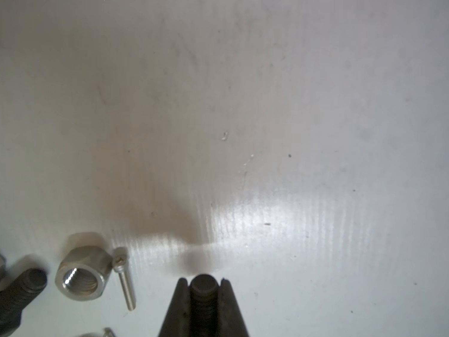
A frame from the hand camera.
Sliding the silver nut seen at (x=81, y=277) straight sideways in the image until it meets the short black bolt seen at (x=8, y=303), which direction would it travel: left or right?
left
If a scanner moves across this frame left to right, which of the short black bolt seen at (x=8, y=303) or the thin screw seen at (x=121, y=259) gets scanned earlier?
the short black bolt
